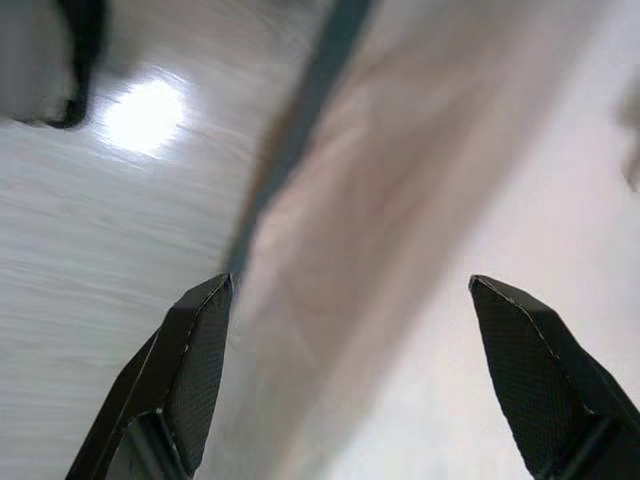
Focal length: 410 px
> Where along the depth axis is the point at [116, 77], counting from the camera?
(1) 52.1 centimeters
(2) 33.2 centimeters
1
> At what distance from the camera does the point at [105, 169] appear?
(1) 55.6 centimeters
(2) 230.8 centimeters
(3) 113.2 centimeters
(4) 27.3 centimeters
1
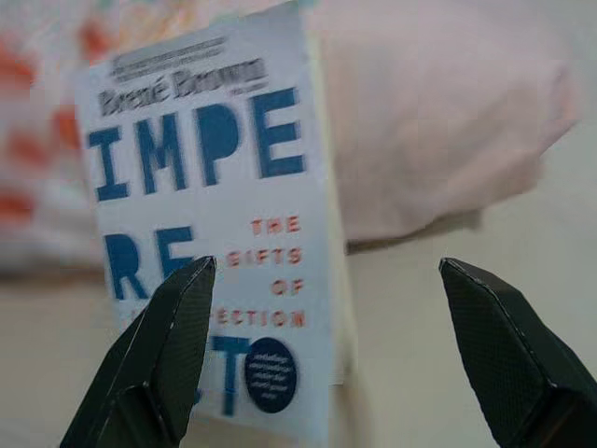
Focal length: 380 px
> Where along the depth axis is the point at [281, 424], counting from the camera?
(1) 17.7 centimeters
(2) 26.6 centimeters
1
> At what distance from the camera does the point at [155, 306] appear?
(1) 13.7 centimeters
(2) 8.2 centimeters
(3) 22.9 centimeters
2
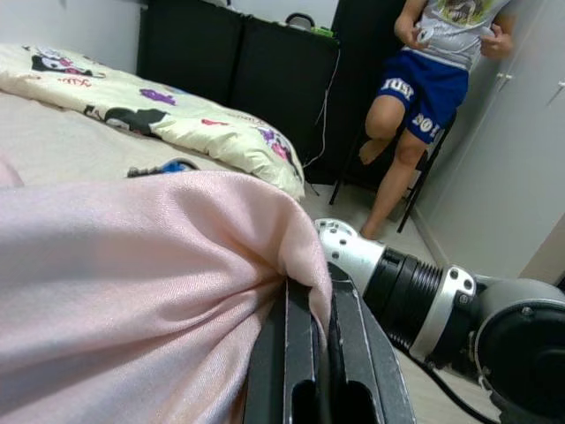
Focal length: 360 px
> Where along the depth axis is the point at [129, 131], counting from the camera?
(1) 87.0 centimeters
(2) 43.7 centimeters
(3) 173.3 centimeters
1
> At what distance from the camera does the point at [237, 347] appear?
(1) 13.6 centimeters
(2) 8.1 centimeters
2
